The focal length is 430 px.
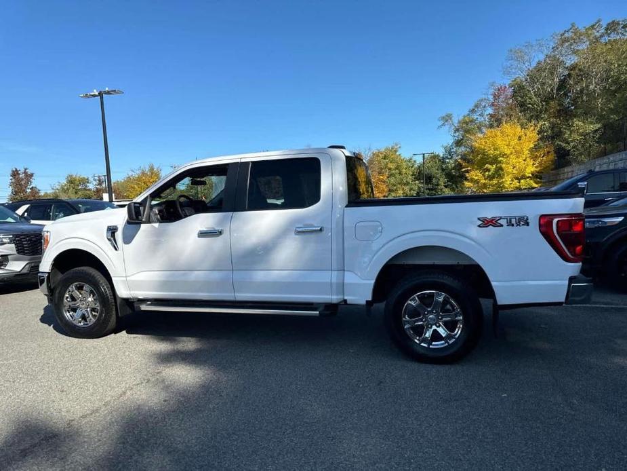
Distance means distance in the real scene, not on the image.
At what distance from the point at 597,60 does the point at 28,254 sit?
4107cm

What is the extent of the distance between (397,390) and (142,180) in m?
37.3

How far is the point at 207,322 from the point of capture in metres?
5.86

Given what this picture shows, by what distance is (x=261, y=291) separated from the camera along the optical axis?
4.54 meters

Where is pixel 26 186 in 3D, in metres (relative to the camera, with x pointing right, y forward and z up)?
(-33.80, 51.12, 5.71)

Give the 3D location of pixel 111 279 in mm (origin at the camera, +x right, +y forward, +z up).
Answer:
(-2424, 5203, -533)

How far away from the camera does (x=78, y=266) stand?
18.0 feet

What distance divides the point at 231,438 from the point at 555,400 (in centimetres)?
248

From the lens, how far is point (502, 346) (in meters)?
4.59

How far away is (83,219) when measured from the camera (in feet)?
17.1

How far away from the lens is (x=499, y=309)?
13.3 ft

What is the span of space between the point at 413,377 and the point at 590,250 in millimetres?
4507

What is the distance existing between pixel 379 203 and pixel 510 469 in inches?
93.6

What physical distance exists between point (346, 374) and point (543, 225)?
2.17 meters

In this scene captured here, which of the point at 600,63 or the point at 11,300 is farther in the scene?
the point at 600,63

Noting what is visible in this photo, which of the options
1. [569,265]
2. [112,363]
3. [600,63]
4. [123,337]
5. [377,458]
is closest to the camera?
[377,458]

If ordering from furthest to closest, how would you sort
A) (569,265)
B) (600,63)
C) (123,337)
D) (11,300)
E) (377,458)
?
(600,63) → (11,300) → (123,337) → (569,265) → (377,458)

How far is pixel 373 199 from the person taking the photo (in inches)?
167

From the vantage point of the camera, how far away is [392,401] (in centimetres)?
344

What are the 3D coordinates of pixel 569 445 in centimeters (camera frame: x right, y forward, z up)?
(163, 276, -134)

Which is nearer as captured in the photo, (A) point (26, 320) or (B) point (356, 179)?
(B) point (356, 179)

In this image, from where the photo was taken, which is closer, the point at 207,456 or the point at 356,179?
the point at 207,456

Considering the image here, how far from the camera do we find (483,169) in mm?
36312
